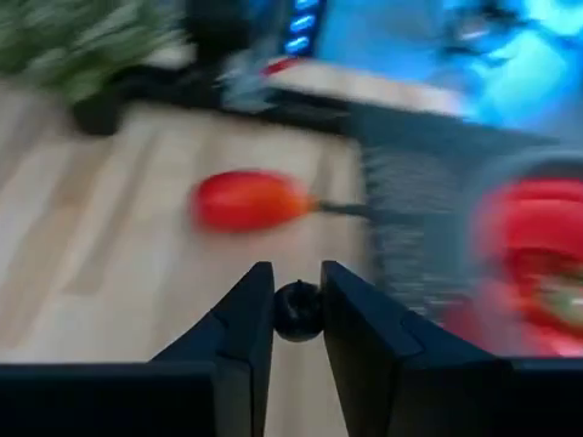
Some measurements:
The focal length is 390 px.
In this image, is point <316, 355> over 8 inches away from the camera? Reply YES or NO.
YES

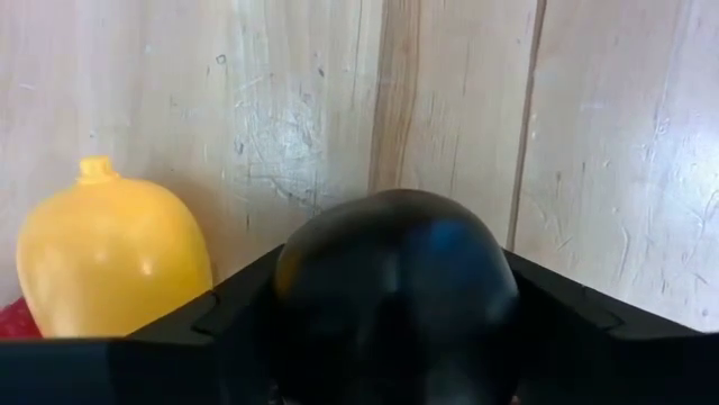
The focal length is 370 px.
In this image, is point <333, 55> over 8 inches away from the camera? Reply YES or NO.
NO

